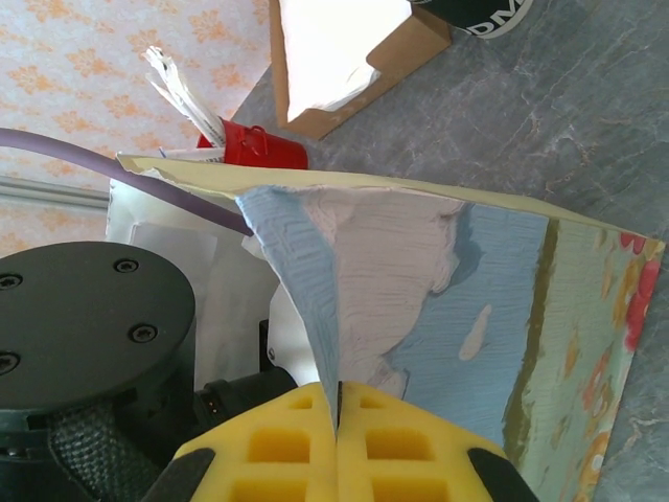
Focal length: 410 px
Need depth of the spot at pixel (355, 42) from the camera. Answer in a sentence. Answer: The camera is 0.408 m from the spot at pixel (355, 42).
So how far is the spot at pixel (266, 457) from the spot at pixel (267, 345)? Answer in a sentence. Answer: I'd say 0.128 m.
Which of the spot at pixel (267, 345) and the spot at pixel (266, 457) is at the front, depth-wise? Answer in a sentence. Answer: The spot at pixel (266, 457) is nearer.
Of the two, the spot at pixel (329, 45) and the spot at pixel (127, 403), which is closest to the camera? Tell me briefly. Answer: Looks like the spot at pixel (127, 403).
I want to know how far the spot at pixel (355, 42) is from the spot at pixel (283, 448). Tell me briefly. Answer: Approximately 0.414 m.
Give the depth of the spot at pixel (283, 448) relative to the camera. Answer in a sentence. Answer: The spot at pixel (283, 448) sits about 0.072 m away.
